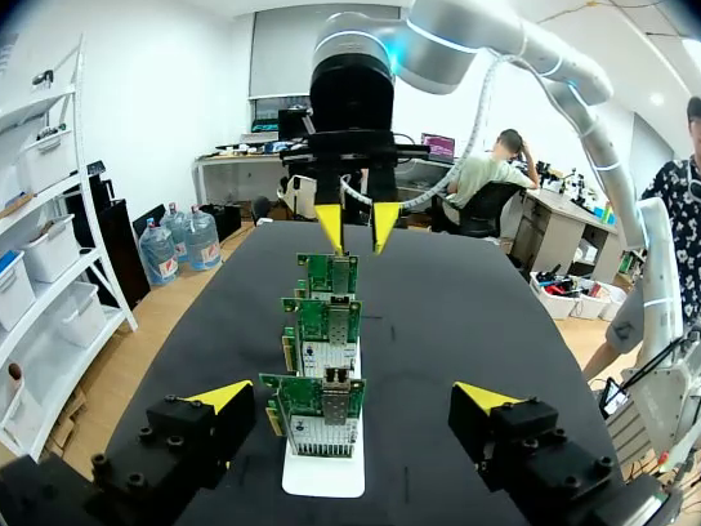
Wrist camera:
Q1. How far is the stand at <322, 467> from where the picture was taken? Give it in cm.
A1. I'd estimate 21.0 cm.

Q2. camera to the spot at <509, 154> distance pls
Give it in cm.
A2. Approximately 150.9 cm.

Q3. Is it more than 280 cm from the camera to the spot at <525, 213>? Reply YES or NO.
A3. NO

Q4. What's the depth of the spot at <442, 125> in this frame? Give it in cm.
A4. Its depth is about 259.0 cm.

